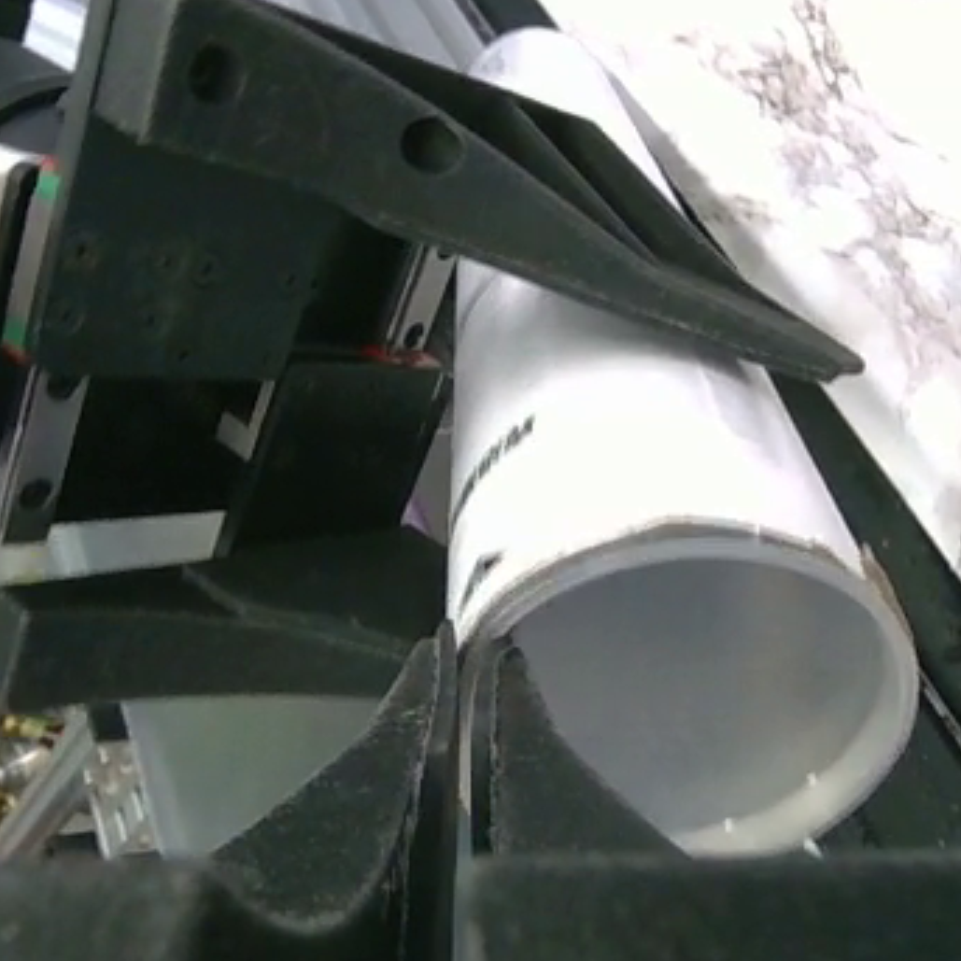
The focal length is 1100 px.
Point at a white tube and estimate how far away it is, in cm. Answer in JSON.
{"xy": [645, 525], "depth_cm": 14.2}
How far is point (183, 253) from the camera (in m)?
0.170
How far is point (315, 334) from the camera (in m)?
0.218
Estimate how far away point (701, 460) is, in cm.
15.4
